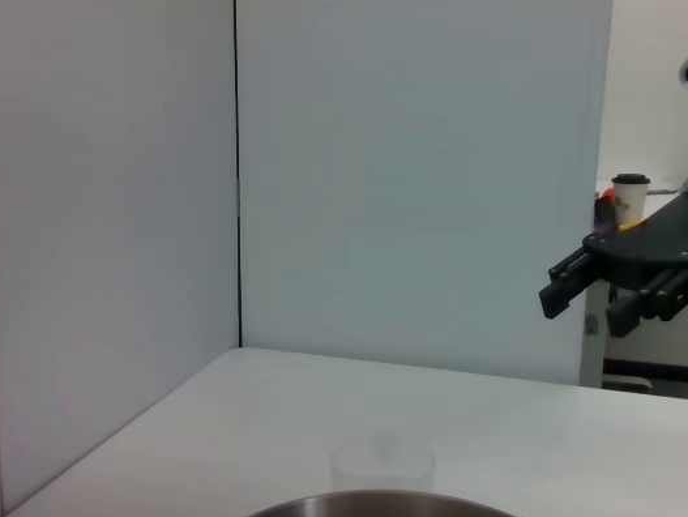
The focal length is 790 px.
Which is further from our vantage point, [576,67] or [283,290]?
[283,290]

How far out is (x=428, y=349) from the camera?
0.902 meters

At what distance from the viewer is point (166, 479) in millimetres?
653

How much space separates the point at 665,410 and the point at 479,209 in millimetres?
272

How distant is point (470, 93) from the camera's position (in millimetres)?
822

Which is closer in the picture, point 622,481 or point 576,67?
point 622,481

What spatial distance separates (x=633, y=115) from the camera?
2.471m

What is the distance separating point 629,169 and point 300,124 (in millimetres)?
1885

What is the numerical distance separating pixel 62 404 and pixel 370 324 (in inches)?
14.64

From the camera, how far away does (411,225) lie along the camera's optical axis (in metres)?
0.875

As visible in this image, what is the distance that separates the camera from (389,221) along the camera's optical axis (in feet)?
2.894

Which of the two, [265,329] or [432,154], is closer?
[432,154]

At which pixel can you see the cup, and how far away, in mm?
(381, 465), 676 mm

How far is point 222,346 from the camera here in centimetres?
93.3

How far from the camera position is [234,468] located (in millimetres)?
671

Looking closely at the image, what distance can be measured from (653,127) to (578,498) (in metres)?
2.079

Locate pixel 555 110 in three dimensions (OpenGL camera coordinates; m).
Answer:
(0.213, 0.150, -0.801)

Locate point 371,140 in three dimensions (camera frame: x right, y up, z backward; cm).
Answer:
(3.0, 12.9, -86.6)
